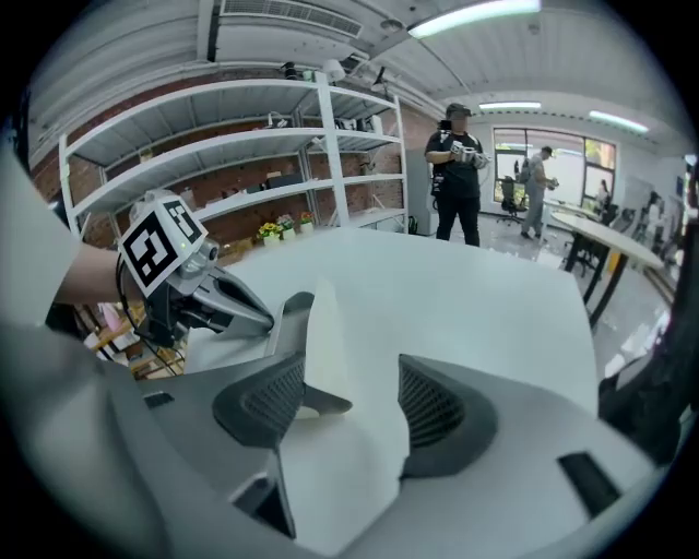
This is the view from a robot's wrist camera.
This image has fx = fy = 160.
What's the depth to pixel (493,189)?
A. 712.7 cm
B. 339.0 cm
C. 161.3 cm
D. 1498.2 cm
B. 339.0 cm
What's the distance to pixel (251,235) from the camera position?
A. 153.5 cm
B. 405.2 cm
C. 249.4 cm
A. 153.5 cm
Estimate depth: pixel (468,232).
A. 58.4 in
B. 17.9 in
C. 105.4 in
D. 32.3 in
A. 58.4 in
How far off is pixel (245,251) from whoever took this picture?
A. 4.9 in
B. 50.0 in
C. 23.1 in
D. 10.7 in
B. 50.0 in
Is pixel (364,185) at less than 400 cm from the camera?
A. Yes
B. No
A. Yes
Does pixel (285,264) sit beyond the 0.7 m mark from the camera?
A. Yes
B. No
B. No
